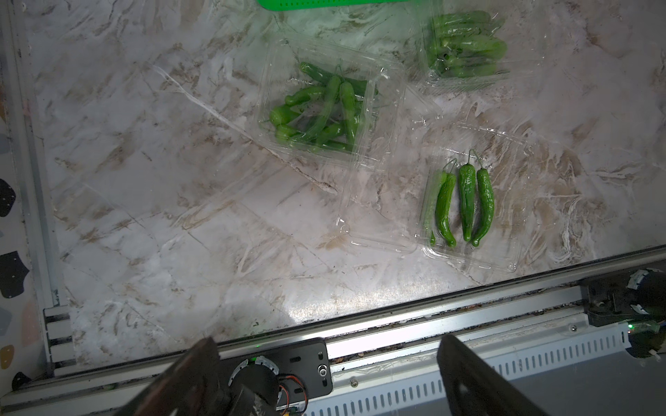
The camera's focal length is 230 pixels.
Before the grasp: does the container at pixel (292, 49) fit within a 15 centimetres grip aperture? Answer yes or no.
No
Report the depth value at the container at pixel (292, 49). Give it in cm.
I'd estimate 33.4 centimetres.
